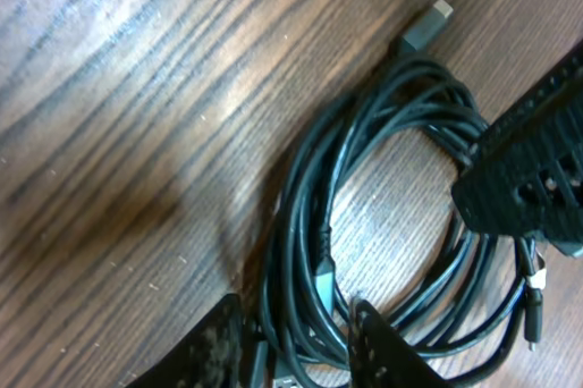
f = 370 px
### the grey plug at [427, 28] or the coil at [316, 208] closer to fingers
The coil.

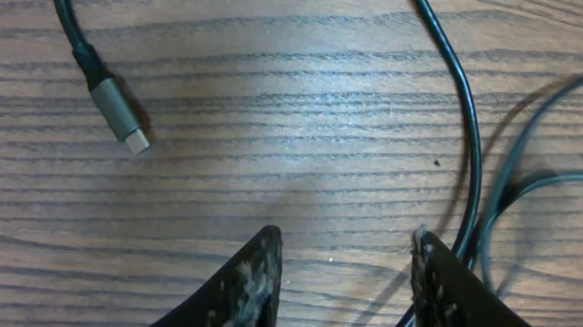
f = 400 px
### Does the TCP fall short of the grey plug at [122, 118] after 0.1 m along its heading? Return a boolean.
False

